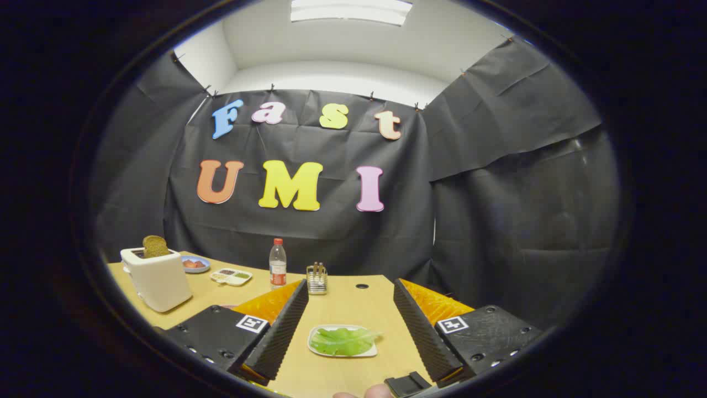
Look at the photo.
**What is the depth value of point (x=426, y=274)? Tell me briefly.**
It's 39.7 inches away.

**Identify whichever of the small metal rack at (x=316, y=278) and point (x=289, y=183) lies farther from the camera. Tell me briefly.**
Probably point (x=289, y=183).

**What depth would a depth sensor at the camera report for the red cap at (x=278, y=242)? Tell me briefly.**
Somewhere near 22.2 inches.

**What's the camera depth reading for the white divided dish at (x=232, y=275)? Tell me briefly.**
I'd say 21.2 inches.

